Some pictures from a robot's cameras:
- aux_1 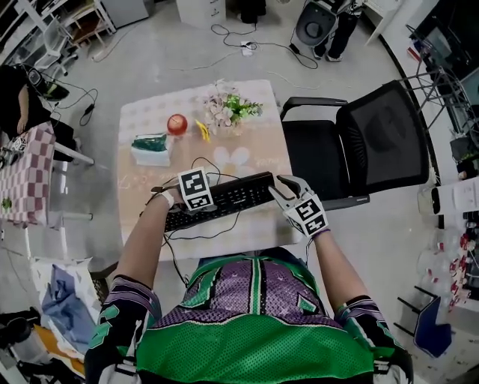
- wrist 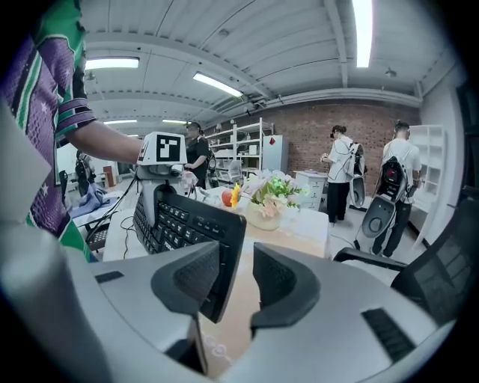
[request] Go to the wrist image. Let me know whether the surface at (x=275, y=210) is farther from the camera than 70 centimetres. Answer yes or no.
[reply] no
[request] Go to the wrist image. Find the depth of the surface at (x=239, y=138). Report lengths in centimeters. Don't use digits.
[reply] four hundred five centimetres
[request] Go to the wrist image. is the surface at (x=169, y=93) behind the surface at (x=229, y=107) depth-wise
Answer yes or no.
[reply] no
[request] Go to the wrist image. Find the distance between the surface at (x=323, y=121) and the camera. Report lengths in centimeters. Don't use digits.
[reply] two hundred seventeen centimetres
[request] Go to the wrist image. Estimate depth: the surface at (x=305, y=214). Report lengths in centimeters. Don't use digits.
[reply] forty-four centimetres
